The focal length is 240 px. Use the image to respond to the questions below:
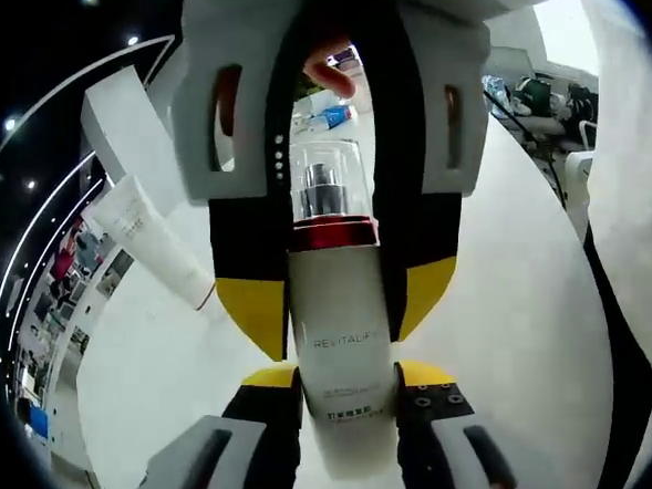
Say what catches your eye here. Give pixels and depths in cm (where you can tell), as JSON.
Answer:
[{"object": "white tube", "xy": [152, 237], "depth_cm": 17.6}, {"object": "black cable", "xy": [628, 364]}, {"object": "white Revitalift bottle", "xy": [337, 331], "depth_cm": 8.2}, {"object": "table", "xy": [511, 309], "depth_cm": 12.4}, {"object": "white box", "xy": [118, 115]}]

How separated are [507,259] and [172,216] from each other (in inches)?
41.29

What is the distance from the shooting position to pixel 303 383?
87 mm

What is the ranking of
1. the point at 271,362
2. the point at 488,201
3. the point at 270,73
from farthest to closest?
the point at 488,201 → the point at 271,362 → the point at 270,73

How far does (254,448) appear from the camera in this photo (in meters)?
0.044

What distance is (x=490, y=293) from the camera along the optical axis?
5.56 inches

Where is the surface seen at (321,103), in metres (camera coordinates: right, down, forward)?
(-0.023, -0.466, 0.673)

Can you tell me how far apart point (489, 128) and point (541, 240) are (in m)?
0.313

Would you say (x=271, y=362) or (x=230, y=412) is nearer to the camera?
(x=230, y=412)

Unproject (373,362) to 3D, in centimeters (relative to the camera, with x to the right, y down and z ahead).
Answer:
(1.8, 4.5, 8.0)

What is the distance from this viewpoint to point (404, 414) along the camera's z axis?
61mm

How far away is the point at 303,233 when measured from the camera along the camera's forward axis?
0.283ft

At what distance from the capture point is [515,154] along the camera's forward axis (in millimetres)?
247

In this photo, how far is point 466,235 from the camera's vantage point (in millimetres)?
190

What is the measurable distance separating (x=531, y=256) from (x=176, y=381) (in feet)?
1.274

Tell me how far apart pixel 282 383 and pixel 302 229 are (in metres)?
0.064

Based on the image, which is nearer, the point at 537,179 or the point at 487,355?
the point at 487,355

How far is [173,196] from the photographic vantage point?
87.72 inches
